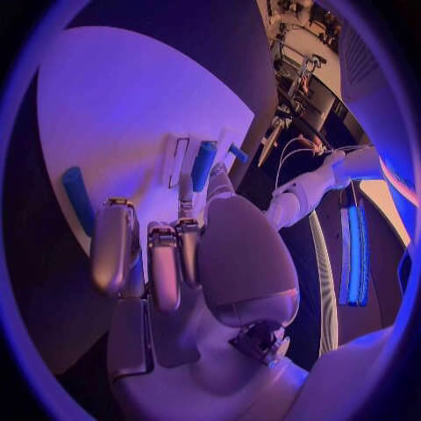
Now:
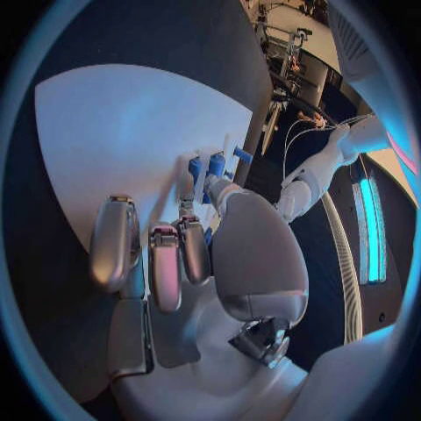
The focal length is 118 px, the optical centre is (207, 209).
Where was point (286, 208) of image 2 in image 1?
[274, 216]
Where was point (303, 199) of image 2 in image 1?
[291, 210]
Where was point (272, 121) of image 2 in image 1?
[272, 136]
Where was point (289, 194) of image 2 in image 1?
[279, 203]
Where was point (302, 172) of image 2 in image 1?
[293, 185]
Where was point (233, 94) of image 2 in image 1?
[236, 91]
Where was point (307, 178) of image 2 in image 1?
[297, 192]
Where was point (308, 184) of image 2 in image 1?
[298, 198]
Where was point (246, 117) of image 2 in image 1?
[246, 118]
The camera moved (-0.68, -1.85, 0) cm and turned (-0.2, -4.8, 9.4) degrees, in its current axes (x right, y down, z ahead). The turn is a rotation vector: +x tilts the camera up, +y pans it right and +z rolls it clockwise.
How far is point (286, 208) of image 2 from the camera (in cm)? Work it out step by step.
In image 1: (274, 216)
Lens distortion: too large to triangulate
Depth ≈ 30.8 cm
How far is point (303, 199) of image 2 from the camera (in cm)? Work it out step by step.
In image 1: (291, 210)
Lens distortion: too large to triangulate
Depth ≈ 28.2 cm
